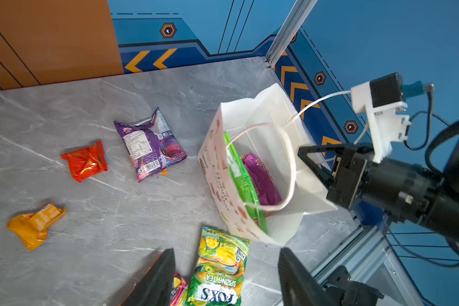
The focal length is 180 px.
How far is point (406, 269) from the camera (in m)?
0.61
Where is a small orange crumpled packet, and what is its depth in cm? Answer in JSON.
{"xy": [35, 225], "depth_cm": 35.7}
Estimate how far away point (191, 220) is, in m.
0.47
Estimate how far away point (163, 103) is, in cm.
55.5
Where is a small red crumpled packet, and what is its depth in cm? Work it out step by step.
Pixel: (84, 162)
Edges: (81, 148), (91, 176)
Apparent span = sqrt((91 - 81)^2 + (176 - 148)^2) = 30 px
Physical span ≈ 6.8 cm
Distance = focal length * physical span / apparent span = 180 * 6.8 / 30 = 40.8 cm
